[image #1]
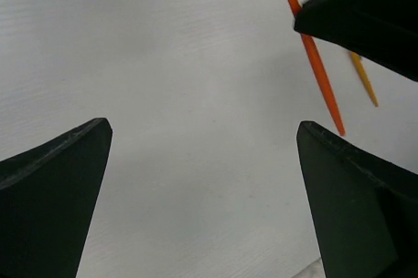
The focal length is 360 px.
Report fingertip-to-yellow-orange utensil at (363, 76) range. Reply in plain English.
Distance from the fingertips to the yellow-orange utensil at (363, 76): 34.0 cm.
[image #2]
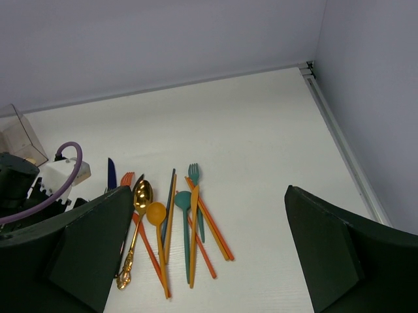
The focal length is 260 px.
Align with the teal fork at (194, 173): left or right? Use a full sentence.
Relative to the gripper, the teal fork at (194, 173) is on the left.
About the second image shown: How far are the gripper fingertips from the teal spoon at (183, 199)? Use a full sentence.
The distance from the fingertips to the teal spoon at (183, 199) is 36.8 cm.
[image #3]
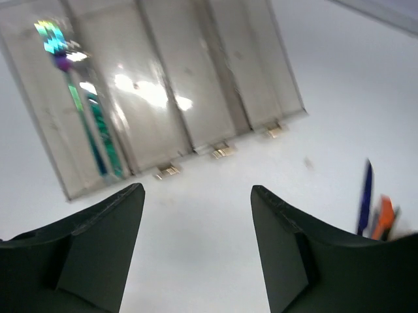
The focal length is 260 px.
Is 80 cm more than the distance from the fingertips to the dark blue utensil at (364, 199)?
Yep.
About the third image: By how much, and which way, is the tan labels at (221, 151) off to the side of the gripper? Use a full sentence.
In the left-right direction, the tan labels at (221, 151) are displaced from the claw by 2.7 cm to the right.
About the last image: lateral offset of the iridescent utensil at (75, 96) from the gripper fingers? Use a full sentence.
Centering the tool tip on the iridescent utensil at (75, 96) calls for a sideways translation of 17.4 cm to the left.
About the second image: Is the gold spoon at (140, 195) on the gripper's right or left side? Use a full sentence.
To grasp the gold spoon at (140, 195), the jaws have to slide left.
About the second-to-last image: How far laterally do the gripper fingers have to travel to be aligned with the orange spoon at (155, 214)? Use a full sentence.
I need to move sideways to line up with the orange spoon at (155, 214), and the move is 9.9 cm to the left.
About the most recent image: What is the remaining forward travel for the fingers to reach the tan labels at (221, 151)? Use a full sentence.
The gripper's remaining advance to be level with the tan labels at (221, 151) is 17.1 cm.
